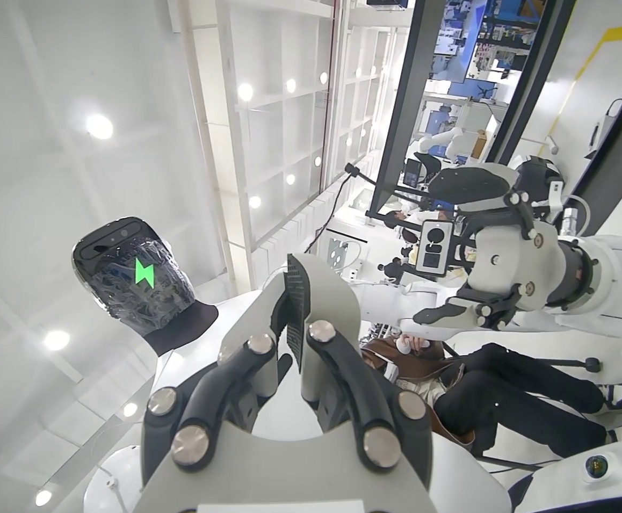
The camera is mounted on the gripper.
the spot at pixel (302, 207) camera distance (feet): 16.7
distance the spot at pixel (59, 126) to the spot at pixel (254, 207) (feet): 8.0
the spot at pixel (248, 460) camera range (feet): 0.2
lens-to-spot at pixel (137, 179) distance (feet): 8.8
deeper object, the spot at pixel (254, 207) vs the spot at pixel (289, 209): spot at pixel (289, 209)
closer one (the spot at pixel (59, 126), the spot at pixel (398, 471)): spot at pixel (398, 471)
